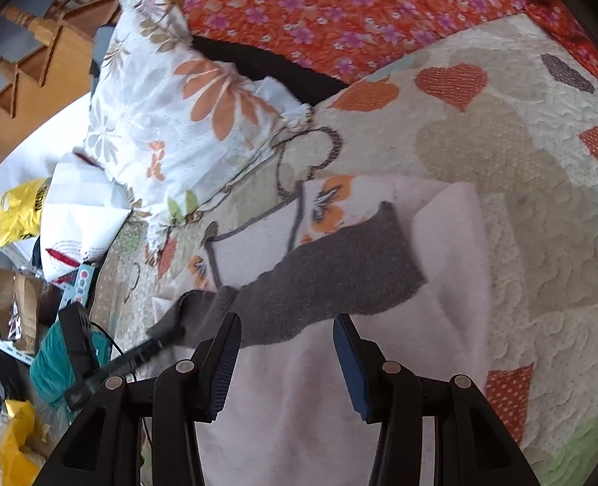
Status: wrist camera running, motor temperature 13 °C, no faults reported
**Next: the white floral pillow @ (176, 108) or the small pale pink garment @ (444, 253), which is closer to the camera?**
the small pale pink garment

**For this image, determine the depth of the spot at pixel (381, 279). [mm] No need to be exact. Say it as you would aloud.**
one hundred fifty-seven millimetres

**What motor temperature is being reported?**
The motor temperature is 13 °C.

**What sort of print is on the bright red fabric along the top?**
Small pink and purple flowers

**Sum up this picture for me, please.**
A black two-fingered gripper hovers over a pink and grey garment spread out on a patterned quilt, with a floral pillow nearby.

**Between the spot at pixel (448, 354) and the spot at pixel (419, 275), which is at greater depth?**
the spot at pixel (419, 275)

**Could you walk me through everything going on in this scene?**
A pale pink garment with a dark grey section and orange floral patches lies on a quilted, patterned bedspread, with black gripper fingers reaching in from below. A white pillow with leaf and flower prints rests near the top, beside a red floral fabric. On the left, off the bed, there is a jumble of items including yellow and teal plastic-looking things.

